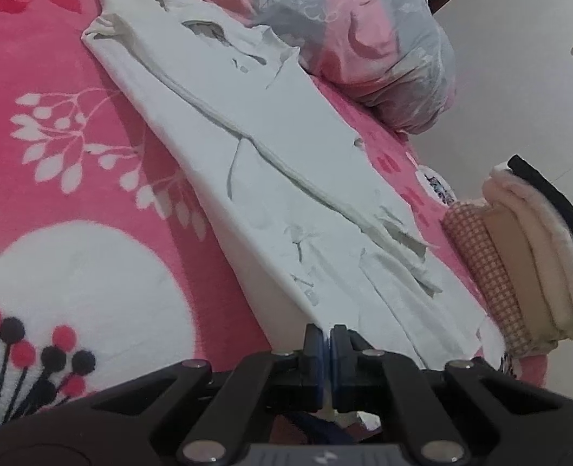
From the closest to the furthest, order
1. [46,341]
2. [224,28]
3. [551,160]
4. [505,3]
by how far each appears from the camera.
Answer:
[46,341], [224,28], [551,160], [505,3]

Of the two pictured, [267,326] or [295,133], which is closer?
[267,326]

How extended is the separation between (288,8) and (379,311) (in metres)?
0.557

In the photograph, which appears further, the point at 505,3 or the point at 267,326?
the point at 505,3

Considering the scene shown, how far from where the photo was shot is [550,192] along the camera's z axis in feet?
1.753

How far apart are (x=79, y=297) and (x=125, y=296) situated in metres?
0.023

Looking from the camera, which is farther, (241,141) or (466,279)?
(466,279)

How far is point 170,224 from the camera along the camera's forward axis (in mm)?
219

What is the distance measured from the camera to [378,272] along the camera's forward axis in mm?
354

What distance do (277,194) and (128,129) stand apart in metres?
0.129

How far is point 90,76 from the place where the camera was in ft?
0.825

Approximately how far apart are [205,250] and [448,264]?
457 mm

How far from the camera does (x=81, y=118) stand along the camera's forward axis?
21.8 cm

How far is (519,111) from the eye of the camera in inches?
58.66

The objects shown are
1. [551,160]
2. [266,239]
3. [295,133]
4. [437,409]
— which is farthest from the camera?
[551,160]

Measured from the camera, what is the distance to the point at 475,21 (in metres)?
1.710

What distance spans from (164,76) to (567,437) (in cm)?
35.3

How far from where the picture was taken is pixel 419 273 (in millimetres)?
418

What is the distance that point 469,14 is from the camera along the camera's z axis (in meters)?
1.741

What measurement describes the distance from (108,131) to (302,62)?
0.546 m

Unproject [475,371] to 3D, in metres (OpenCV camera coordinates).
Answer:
(0.044, 0.033, 0.084)

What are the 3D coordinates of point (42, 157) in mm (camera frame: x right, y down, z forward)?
(-126, -38, 177)

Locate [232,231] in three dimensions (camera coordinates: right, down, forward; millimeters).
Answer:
(-30, -1, 223)
